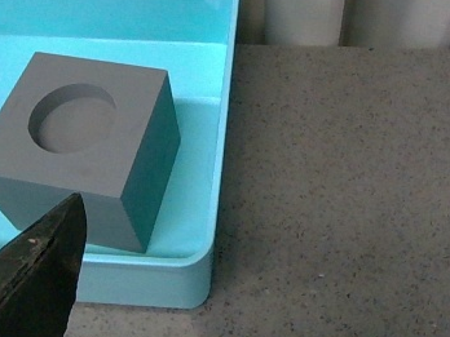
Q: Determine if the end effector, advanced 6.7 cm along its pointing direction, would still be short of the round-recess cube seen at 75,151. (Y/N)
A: Y
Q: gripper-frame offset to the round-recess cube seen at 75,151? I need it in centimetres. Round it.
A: 11 cm left, 11 cm down, 16 cm forward
